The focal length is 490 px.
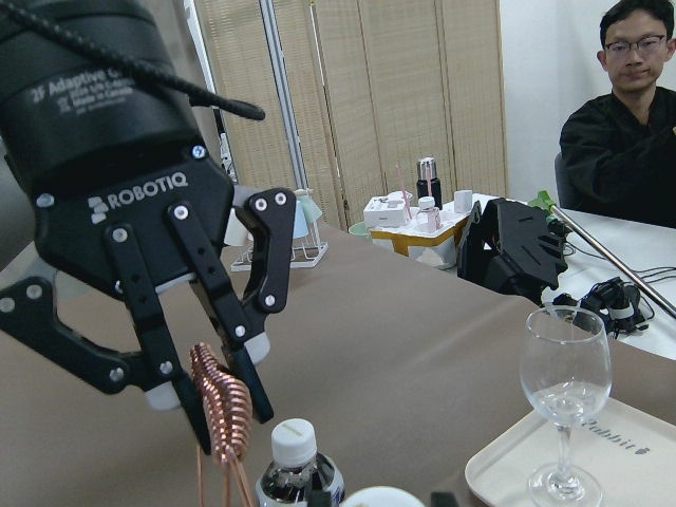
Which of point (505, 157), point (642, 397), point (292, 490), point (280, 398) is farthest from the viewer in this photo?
point (505, 157)

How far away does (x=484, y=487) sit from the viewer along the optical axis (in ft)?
1.703

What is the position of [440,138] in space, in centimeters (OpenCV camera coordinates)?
(50.8, -56.5, 244.1)

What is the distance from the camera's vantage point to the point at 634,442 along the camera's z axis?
1.773ft

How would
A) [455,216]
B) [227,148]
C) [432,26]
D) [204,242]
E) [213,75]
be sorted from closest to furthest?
[204,242] < [455,216] < [213,75] < [227,148] < [432,26]

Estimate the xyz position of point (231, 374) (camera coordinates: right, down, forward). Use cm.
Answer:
(-4.9, 5.6, 22.4)

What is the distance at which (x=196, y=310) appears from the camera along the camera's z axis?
1.067 meters

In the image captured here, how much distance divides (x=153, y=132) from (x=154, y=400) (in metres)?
0.110

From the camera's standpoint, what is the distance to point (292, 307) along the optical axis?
39.13 inches

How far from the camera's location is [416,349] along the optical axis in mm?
782

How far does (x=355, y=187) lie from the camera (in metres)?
2.126

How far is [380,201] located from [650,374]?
85.2cm

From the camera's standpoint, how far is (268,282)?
225mm

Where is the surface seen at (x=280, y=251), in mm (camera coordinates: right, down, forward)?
(-28, 0, 229)

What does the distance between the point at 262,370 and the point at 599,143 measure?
124.7cm

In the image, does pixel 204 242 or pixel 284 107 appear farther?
pixel 284 107

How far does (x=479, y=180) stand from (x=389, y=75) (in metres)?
0.781

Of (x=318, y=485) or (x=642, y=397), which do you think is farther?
(x=642, y=397)

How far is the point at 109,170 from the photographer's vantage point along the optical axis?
0.195 m

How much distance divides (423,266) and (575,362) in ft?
2.173

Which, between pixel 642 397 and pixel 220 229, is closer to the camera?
pixel 220 229

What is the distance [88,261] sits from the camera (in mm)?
195

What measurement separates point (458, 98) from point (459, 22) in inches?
13.75
